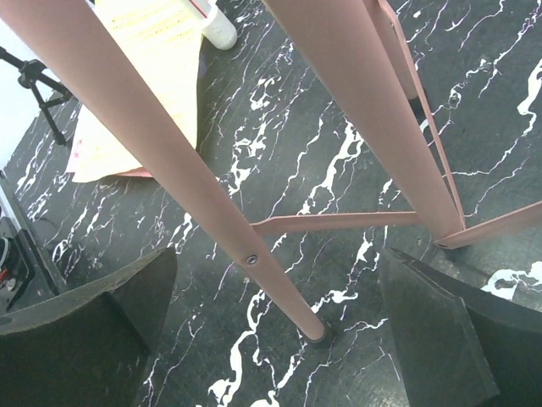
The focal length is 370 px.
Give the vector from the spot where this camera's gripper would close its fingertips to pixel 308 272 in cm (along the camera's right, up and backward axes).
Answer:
(2.8, -3.5, -14.5)

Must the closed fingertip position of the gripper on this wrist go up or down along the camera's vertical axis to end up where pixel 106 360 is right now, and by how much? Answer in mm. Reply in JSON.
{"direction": "down", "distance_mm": 18}

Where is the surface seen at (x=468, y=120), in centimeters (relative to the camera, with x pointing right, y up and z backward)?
(14.5, 6.1, -26.5)

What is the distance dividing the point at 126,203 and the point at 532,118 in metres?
0.432

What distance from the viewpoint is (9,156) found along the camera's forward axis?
0.772 meters

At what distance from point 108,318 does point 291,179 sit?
256 mm

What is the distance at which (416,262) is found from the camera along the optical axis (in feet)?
0.387

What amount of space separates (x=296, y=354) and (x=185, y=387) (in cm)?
11.7

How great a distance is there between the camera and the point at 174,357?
341 mm

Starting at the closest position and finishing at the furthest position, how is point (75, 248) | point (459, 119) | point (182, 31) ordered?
point (459, 119) → point (182, 31) → point (75, 248)

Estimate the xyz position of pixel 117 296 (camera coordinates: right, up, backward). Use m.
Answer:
(-0.040, -0.024, -0.097)

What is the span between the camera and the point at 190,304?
35.3cm

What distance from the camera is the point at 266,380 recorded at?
28.2 centimetres

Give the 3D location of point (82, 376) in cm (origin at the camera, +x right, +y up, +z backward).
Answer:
(-4.1, -3.8, -8.0)

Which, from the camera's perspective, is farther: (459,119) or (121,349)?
(459,119)

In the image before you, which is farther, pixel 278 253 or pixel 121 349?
pixel 278 253

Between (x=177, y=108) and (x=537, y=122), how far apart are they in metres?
0.351

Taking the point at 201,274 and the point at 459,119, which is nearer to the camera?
the point at 459,119

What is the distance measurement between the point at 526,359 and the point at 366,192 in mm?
237

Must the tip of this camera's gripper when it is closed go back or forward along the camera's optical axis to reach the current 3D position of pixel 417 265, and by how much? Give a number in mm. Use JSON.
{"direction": "back", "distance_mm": 35}

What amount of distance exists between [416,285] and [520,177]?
17.9 cm

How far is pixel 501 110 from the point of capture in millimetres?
254

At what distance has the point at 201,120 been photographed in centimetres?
44.4

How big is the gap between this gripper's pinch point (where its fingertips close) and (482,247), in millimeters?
157

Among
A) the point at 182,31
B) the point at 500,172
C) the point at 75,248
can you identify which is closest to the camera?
the point at 500,172

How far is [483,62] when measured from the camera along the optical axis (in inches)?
10.76

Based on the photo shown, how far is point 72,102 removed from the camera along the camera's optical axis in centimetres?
67.9
